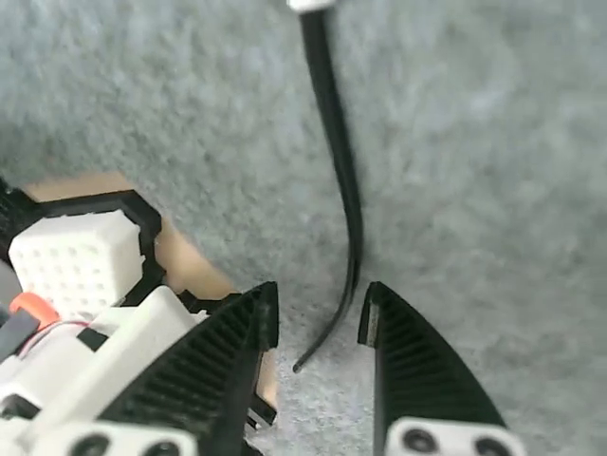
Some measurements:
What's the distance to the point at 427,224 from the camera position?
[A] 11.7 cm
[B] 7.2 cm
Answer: [A] 11.7 cm
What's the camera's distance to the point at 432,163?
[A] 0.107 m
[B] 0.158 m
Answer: [A] 0.107 m
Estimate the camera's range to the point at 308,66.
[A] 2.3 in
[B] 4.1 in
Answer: [B] 4.1 in
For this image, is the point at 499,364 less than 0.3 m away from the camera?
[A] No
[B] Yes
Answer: [B] Yes
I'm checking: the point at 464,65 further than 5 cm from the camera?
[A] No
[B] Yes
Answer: [B] Yes
